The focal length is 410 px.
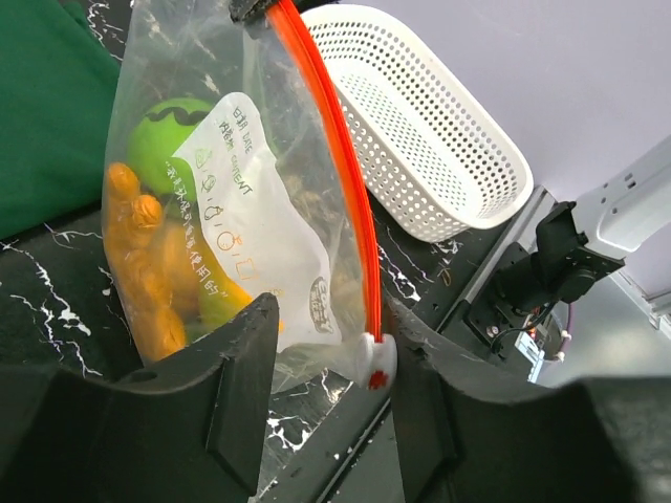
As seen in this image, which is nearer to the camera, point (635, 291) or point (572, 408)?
point (572, 408)

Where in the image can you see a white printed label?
(260, 225)

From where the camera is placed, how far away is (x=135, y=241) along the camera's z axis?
0.24 metres

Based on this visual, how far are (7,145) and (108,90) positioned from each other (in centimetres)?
11.1

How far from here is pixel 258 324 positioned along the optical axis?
0.12 metres

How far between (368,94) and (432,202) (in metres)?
0.27

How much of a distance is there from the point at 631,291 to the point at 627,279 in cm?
2.4

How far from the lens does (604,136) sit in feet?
2.17

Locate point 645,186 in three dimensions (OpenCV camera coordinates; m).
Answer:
(0.275, -0.062, 0.361)

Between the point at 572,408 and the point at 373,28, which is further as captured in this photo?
the point at 373,28

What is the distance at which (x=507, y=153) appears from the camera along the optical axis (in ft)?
1.92

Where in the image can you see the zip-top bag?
[199,63]

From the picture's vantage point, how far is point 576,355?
1.830ft

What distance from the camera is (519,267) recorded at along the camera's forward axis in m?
0.51

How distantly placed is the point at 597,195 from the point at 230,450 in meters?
0.44

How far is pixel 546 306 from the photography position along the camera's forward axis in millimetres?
511

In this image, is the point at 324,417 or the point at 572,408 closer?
the point at 572,408

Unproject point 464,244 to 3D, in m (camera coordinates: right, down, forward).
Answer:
(0.177, -0.015, 0.566)

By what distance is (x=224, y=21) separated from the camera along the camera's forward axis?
0.599 ft
